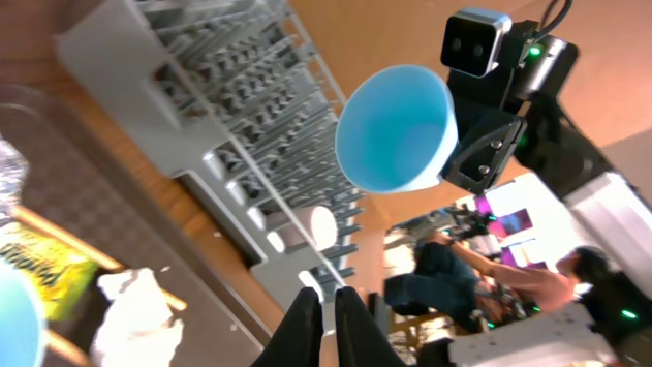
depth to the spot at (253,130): 54.5 centimeters
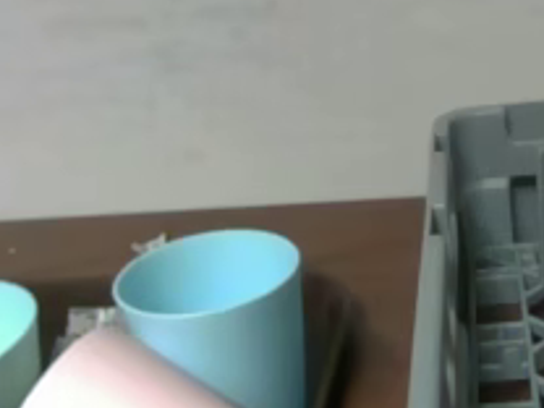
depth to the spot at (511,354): 39.1 centimeters
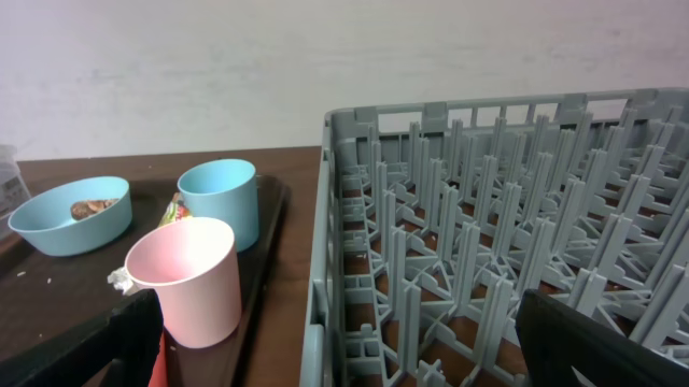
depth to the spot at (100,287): 34.3 centimeters
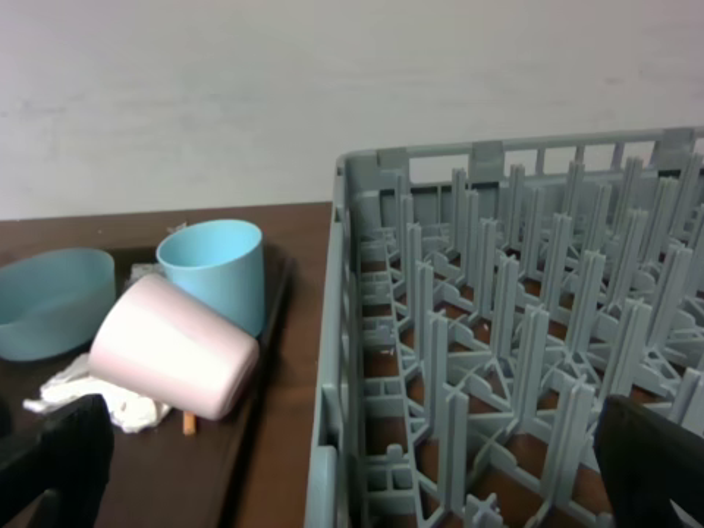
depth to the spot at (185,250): 38.1 centimeters
